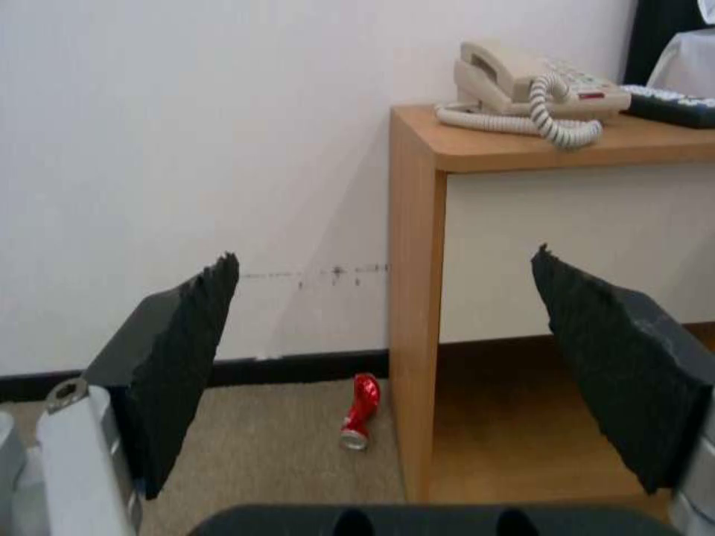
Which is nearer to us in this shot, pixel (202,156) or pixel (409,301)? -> pixel (409,301)
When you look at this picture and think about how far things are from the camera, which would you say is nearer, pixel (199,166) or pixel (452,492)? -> pixel (452,492)
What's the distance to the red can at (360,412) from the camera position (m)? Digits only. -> 0.724
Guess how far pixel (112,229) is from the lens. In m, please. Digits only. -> 0.690
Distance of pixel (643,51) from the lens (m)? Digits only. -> 0.617
